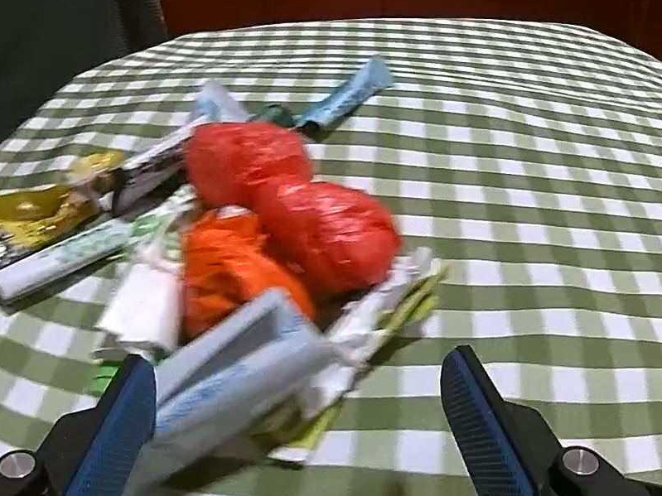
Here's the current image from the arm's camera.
In the depth comparison of the red bag at (231, 157) and the orange bag at (227, 269), the closer one is the orange bag.
The red bag at (231, 157) measures five centimetres across.
